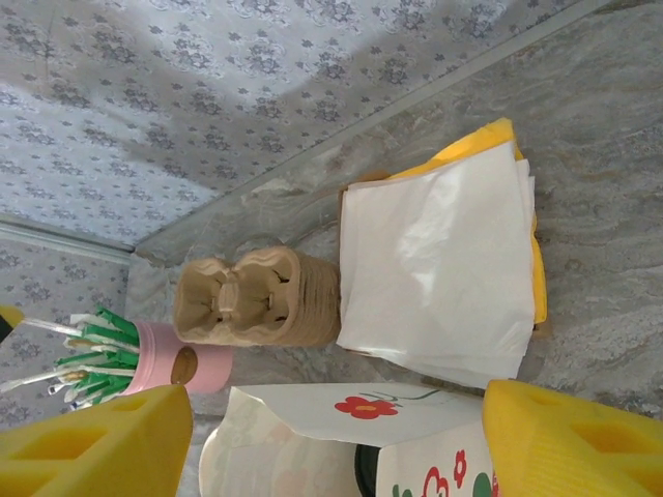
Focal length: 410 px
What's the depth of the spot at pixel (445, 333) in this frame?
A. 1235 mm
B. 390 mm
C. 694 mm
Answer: B. 390 mm
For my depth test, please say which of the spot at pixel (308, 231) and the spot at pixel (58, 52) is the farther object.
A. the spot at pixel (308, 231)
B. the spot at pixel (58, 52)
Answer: A. the spot at pixel (308, 231)
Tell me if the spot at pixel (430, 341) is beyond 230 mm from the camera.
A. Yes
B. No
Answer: A. Yes
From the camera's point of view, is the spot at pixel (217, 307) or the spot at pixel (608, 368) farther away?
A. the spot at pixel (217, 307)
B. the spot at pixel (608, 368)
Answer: A. the spot at pixel (217, 307)
